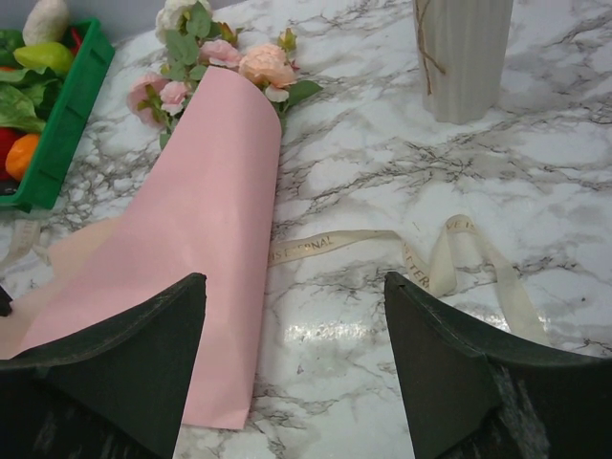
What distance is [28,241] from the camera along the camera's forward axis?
0.596 metres

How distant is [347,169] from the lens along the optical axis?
1.475ft

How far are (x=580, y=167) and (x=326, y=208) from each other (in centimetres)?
25.9

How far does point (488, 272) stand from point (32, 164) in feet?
2.094

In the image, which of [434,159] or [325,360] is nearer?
[325,360]

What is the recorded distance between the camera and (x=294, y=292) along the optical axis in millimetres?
414

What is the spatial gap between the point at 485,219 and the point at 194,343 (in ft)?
1.079

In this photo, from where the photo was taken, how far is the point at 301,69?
0.537m

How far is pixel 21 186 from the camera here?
1.803 feet

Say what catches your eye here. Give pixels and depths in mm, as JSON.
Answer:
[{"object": "cream ribbon", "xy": [449, 259], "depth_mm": 359}, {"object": "vase", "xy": [464, 57], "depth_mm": 337}, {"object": "paper", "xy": [202, 240], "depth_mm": 383}]

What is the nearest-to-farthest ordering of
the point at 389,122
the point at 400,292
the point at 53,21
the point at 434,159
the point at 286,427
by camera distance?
the point at 400,292, the point at 286,427, the point at 434,159, the point at 389,122, the point at 53,21

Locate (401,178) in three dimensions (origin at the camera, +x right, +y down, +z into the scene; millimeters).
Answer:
(104, -60, 422)

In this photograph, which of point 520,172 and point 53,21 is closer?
point 520,172

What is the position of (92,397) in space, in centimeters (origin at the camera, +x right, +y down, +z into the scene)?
(-4.2, 3.2, 7.2)

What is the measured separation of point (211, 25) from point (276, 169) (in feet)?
0.910

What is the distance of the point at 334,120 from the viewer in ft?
1.588

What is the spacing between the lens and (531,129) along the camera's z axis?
1.290 feet

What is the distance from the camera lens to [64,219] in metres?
0.588
